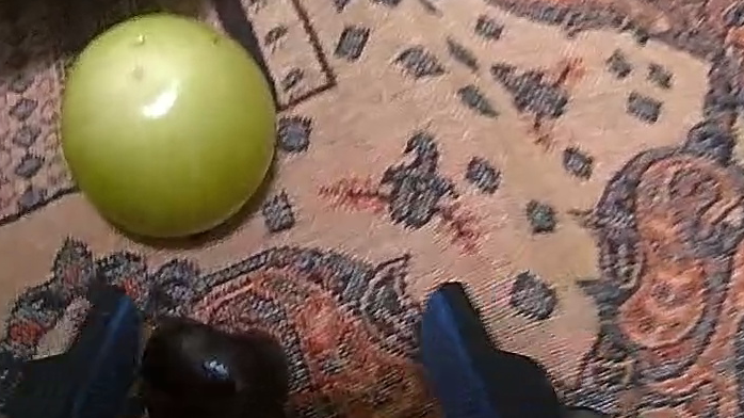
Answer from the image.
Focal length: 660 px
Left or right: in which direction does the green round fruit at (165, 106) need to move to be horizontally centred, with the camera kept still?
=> right
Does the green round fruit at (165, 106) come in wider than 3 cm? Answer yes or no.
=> yes
